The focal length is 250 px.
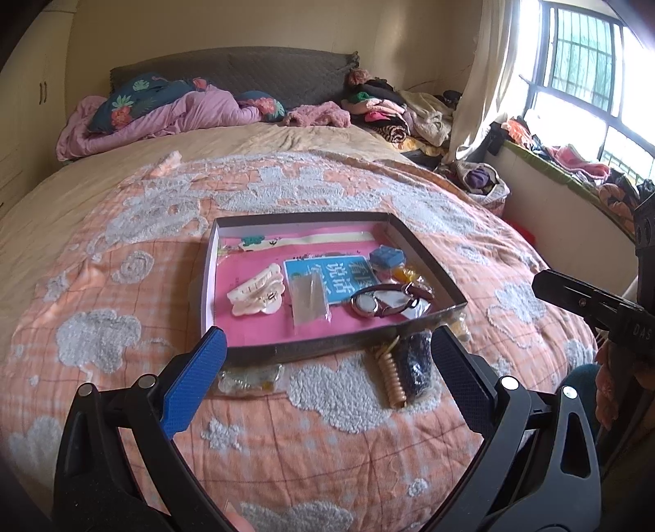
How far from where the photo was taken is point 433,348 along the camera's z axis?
0.10 m

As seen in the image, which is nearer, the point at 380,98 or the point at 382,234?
the point at 382,234

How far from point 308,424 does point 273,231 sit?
0.945ft

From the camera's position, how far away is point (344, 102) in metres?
1.76

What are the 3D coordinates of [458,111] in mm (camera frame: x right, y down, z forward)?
(993, -1123, 1468)

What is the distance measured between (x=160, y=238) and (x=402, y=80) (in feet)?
8.38

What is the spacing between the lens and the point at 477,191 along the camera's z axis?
4.503ft

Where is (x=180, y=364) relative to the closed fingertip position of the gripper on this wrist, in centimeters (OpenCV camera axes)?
(-5.2, 0.2, -5.7)

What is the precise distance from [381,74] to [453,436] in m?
2.59

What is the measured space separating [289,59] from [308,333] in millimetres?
2122

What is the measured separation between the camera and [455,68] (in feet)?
5.03

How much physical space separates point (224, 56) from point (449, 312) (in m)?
2.21

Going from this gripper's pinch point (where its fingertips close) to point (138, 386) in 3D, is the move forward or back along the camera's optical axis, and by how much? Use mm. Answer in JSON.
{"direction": "back", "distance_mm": 73}

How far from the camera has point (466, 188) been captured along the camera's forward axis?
140.4cm

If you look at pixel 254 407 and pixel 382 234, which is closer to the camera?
pixel 254 407

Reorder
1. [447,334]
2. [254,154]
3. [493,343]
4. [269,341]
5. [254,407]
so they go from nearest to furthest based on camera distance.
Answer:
[447,334] < [254,407] < [269,341] < [493,343] < [254,154]

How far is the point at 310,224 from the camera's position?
0.41 meters

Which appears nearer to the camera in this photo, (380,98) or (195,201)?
(195,201)

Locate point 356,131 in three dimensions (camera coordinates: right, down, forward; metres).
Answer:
(0.171, -0.741, 1.306)

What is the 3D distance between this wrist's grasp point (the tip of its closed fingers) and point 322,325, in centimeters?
14.7

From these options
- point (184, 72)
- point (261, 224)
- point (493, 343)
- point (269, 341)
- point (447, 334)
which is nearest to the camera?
point (447, 334)

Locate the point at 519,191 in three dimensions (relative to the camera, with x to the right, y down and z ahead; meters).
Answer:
(1.406, -0.505, 1.393)

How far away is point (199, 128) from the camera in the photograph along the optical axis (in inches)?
46.00

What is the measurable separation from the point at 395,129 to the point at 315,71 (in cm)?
85.8

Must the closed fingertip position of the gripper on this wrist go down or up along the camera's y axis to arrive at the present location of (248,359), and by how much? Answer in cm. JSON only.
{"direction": "down", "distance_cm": 5.6}

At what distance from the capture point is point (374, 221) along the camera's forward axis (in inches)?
17.26

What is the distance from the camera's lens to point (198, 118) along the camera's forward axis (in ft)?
3.69
